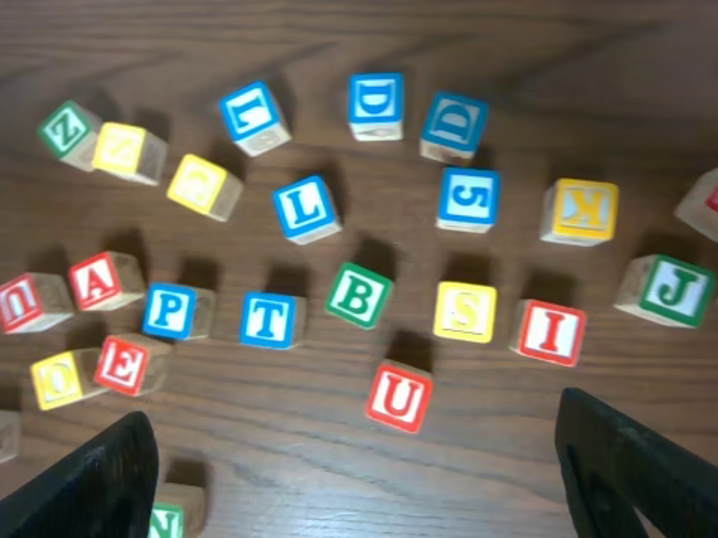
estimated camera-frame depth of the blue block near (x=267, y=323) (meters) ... 0.28
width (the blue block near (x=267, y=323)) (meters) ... 0.03
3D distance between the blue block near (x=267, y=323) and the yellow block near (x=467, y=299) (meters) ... 0.11
